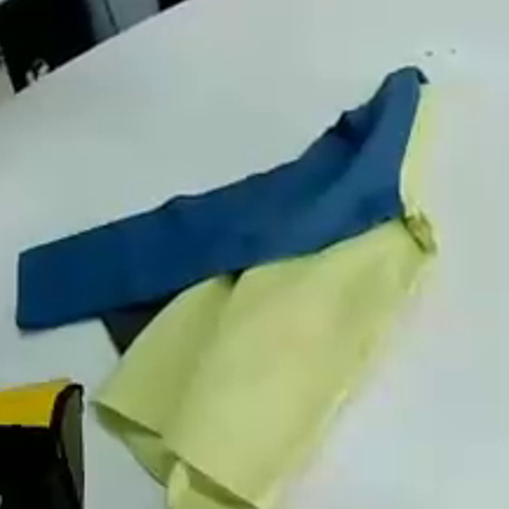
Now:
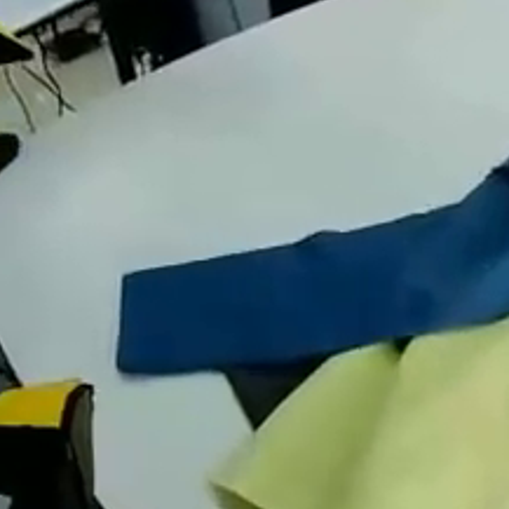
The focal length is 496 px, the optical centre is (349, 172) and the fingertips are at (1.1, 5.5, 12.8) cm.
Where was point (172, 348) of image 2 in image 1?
[59, 305]
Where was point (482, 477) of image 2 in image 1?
[300, 379]
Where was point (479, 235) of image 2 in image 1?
[305, 183]
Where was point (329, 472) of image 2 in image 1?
[178, 384]
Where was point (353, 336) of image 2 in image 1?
[198, 275]
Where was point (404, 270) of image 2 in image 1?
[242, 219]
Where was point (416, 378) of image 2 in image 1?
[244, 302]
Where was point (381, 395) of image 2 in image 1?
[217, 318]
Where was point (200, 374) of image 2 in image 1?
[82, 321]
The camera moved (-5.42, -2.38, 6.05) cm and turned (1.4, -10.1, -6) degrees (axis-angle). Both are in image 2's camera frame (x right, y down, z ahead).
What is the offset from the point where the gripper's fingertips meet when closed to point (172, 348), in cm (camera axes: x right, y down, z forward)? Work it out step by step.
Same point in image 1: (59, 305)
Lens distortion: significant, but it mostly cancels in the depth
With the camera's turn undone = (59, 305) rotated by (-1.4, 10.1, 6) degrees = (153, 282)
Parallax in y = 282 - 348 = -66 px
Pixels from centre = 282 - 172 = 110 px
Depth = (focal length · move down - pixels from centre · move ahead) / parallax = (496 · (-2.38) - 110 · 6.05) / (-66) = (-1180.48 - 665.5) / (-66) = -1845.98 / (-66) = 28.0 cm
Right of the camera ≈ -11.0 cm
Down from the camera ≈ 10.9 cm
Offset = (right, down, depth) - fingertips = (-11.0, 10.9, 28.0) - (1.1, 5.5, 12.8) = (-12.1, 5.4, 15.2) cm
If I closed now, would that point be between the fingertips? no
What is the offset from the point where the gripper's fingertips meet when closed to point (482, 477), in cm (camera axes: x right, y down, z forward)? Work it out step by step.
Same point in image 1: (300, 379)
Lens distortion: too large to triangulate
Depth by eye ≈ 19.3 cm
Right of the camera ≈ 6.2 cm
Down from the camera ≈ 14.2 cm
Offset = (right, down, depth) - fingertips = (6.2, 14.2, 19.3) - (1.1, 5.5, 12.8) = (5.1, 8.7, 6.5) cm
If I closed now, would that point be between the fingertips? no
